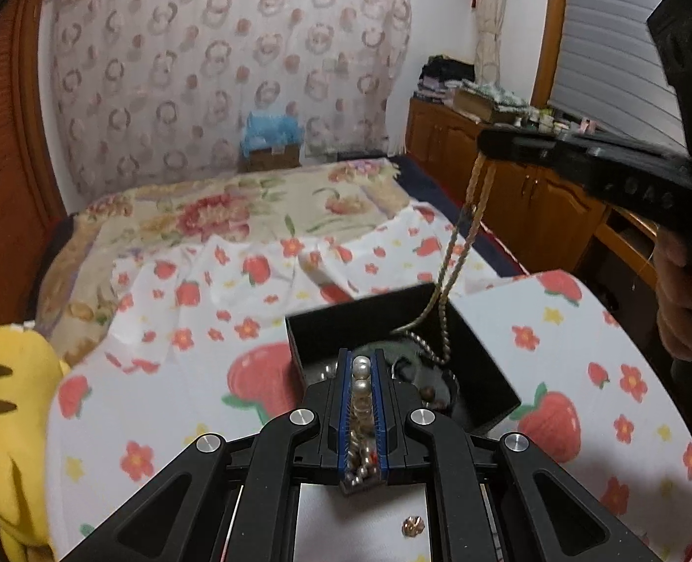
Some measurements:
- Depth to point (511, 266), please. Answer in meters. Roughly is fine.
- 0.81 m.
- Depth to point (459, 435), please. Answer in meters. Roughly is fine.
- 0.07 m.
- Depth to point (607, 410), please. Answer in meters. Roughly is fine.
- 0.20 m.
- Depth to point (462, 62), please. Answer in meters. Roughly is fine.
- 1.52 m.
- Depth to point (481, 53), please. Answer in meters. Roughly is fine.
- 1.40 m.
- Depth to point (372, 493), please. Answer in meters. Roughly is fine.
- 0.17 m.
